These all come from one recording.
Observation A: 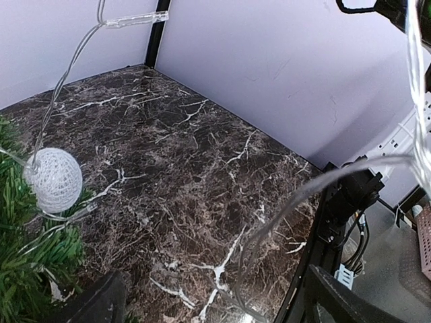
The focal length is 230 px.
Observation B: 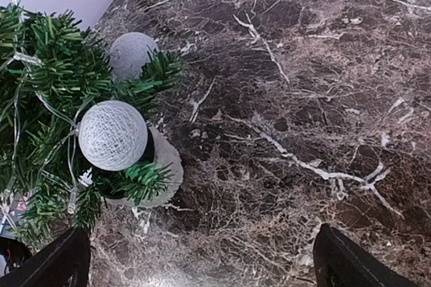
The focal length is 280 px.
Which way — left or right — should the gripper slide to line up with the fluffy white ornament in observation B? left
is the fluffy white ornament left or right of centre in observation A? left
